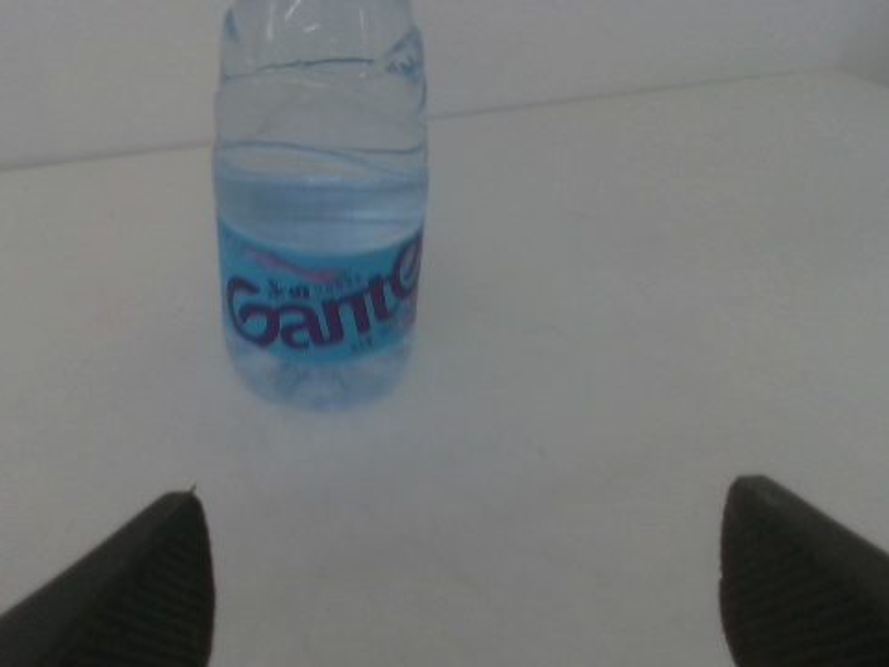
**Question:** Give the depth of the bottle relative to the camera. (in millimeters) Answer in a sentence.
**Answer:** The bottle sits about 239 mm away.

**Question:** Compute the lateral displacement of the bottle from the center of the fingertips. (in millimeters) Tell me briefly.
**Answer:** For the bottle: 37 mm left.

